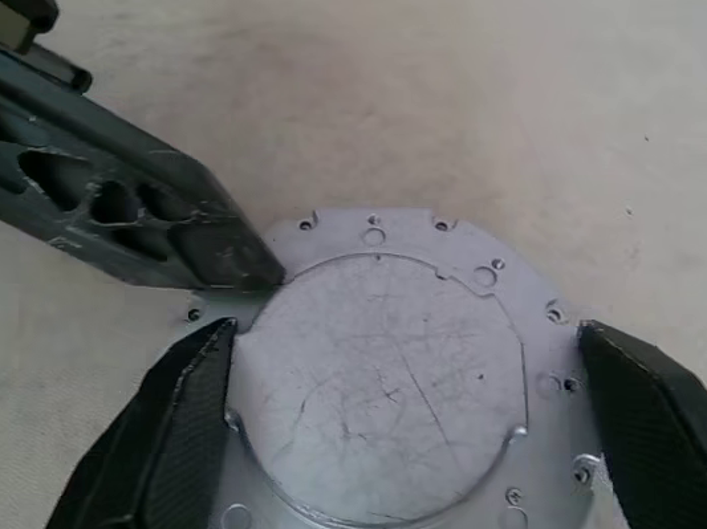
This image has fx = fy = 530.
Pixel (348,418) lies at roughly 0.093 meters from the camera.
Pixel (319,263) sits 0.111 meters from the camera.
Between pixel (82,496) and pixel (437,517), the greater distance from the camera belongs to pixel (437,517).
